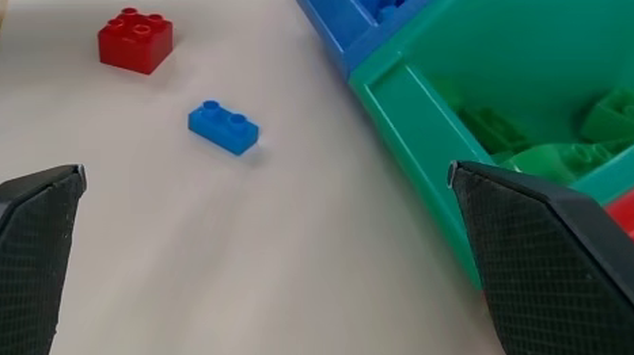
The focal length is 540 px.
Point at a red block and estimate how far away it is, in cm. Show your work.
Location: (136, 41)
Edge pixels: (99, 31), (171, 49)
Size in pixels = sqrt((171 - 99)**2 + (49 - 31)**2) = 74 px
True size ~ 4.2 cm
Depth = focal length * true size / size in pixels = 540 * 4.2 / 74 = 30.6 cm
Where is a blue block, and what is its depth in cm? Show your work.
Location: (223, 128)
Edge pixels: (194, 110), (254, 143)
Size in pixels = sqrt((254 - 194)**2 + (143 - 110)**2) = 68 px
True size ~ 3.4 cm
Depth = focal length * true size / size in pixels = 540 * 3.4 / 68 = 27.0 cm
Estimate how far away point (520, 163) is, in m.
0.207
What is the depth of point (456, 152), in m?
0.203
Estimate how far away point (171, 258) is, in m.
0.202
